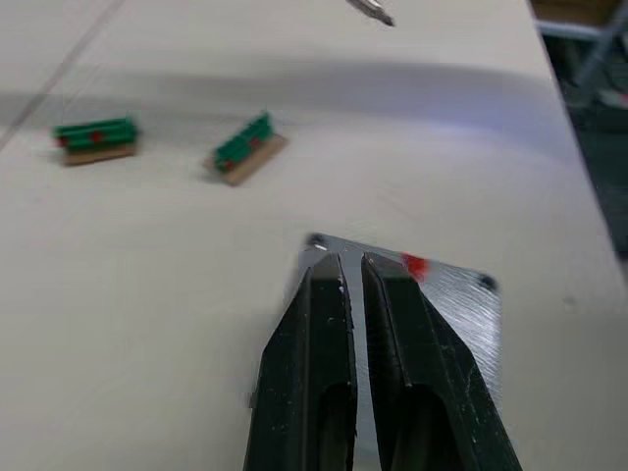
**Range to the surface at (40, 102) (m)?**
0.287

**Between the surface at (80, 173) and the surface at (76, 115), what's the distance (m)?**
0.059

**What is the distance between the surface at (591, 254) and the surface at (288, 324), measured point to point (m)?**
0.242

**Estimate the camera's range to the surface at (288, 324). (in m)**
0.071

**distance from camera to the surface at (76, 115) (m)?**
0.277

